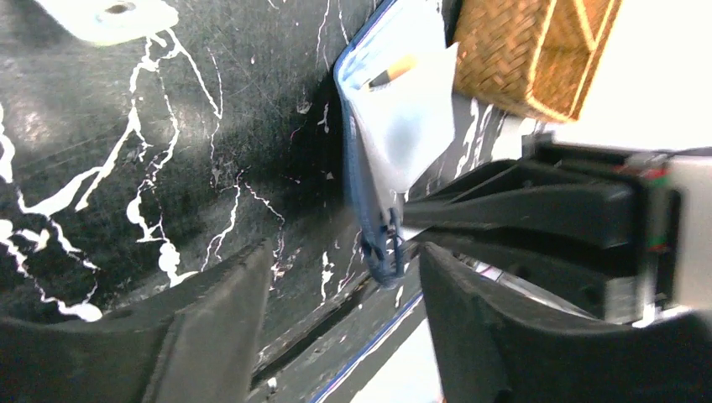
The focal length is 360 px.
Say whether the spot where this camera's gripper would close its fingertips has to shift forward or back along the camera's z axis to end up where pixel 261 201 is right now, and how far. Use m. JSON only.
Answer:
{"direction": "forward", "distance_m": 0.027}

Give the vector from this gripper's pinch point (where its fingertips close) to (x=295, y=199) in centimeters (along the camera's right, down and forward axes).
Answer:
(-2.6, -2.1, 4.6)

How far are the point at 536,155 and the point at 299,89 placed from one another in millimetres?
137

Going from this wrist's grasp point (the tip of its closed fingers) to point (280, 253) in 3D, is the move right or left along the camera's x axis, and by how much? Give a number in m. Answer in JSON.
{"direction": "left", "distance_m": 0.036}

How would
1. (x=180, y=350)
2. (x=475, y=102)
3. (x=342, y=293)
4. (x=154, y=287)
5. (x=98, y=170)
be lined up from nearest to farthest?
(x=180, y=350)
(x=98, y=170)
(x=154, y=287)
(x=342, y=293)
(x=475, y=102)

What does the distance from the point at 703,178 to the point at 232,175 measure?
0.176 meters

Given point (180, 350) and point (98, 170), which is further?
point (98, 170)

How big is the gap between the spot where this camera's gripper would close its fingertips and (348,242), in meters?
0.105

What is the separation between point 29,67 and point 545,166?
20.3 centimetres

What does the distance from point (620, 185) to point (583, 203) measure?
0.045 ft

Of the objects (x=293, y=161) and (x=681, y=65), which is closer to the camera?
(x=293, y=161)

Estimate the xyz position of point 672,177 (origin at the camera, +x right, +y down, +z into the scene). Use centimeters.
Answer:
(11.9, -1.0, 13.1)

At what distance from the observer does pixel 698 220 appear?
0.127 meters

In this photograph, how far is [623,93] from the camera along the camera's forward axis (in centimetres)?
60.3

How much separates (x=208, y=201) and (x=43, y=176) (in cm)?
5.7

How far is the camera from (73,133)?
0.352 feet

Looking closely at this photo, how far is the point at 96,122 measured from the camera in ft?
0.365

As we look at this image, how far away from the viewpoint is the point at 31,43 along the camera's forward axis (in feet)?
0.308

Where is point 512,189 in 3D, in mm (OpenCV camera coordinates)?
(90, -9, 200)

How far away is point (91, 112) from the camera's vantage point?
0.358 ft

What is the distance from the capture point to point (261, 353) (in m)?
0.218

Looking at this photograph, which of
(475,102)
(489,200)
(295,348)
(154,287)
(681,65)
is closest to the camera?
(154,287)

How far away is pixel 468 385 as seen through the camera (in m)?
0.090

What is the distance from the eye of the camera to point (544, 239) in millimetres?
165

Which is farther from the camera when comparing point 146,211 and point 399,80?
point 399,80

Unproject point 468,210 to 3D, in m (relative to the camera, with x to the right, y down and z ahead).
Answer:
(0.061, 0.003, 0.186)

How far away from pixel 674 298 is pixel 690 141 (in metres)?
0.616
